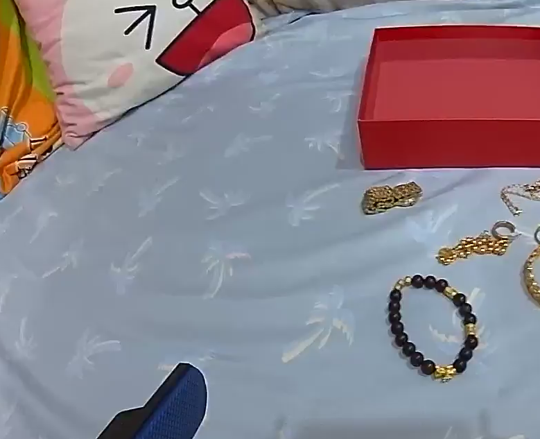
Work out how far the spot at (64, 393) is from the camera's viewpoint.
Measured from the camera, the spot at (64, 393) is 26.8 cm away.
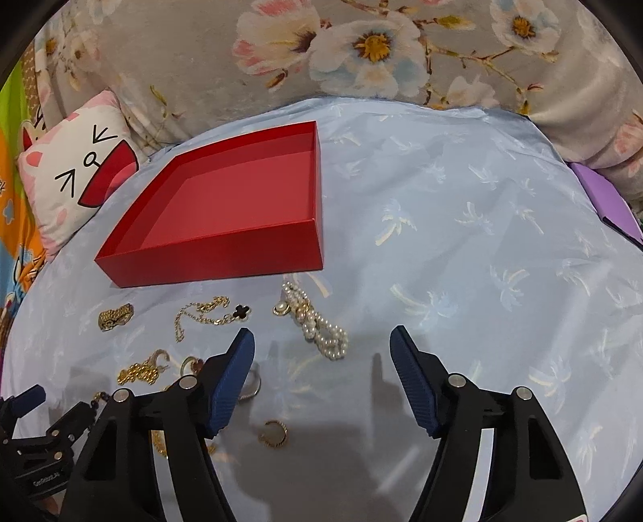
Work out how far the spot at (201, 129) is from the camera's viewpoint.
Measured from the camera, the spot at (201, 129) is 47.8 cm away.
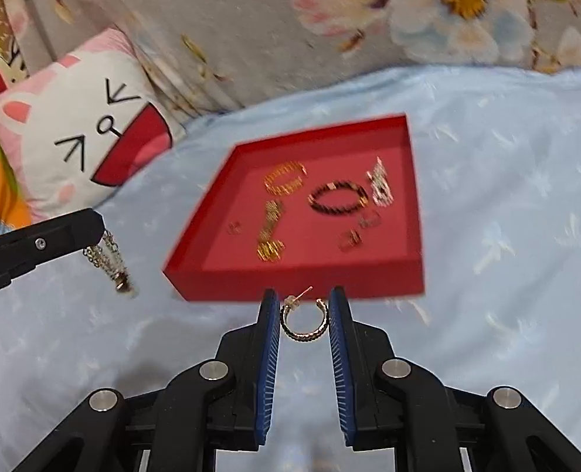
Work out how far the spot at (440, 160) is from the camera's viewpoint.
Measured from the camera, the spot at (440, 160) is 40.5 cm away.
